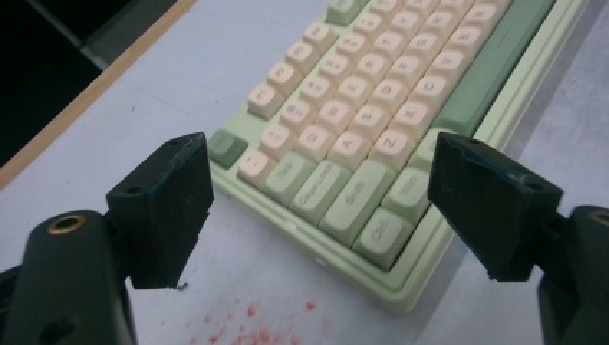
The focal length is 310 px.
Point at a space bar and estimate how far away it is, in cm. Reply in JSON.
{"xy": [461, 114], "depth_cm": 14.4}
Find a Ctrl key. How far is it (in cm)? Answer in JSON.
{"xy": [385, 233], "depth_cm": 12.8}
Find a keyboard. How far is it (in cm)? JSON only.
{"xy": [400, 71], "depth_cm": 16.8}
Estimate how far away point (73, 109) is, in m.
0.383
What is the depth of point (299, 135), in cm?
17.2
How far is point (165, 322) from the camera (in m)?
0.174
